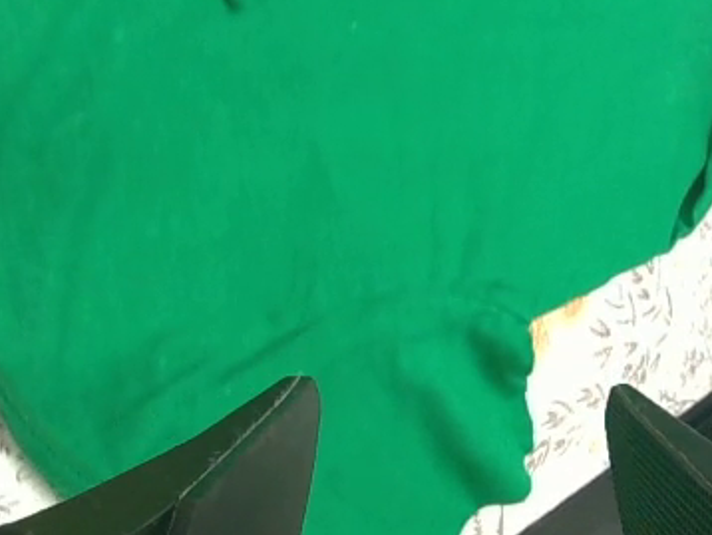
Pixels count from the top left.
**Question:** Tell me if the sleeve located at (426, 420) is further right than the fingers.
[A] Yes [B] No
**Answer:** [B] No

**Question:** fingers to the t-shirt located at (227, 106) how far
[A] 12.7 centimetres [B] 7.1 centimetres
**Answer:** [A] 12.7 centimetres

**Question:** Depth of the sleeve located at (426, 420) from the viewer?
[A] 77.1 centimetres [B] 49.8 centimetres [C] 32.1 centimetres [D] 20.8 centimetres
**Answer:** [C] 32.1 centimetres

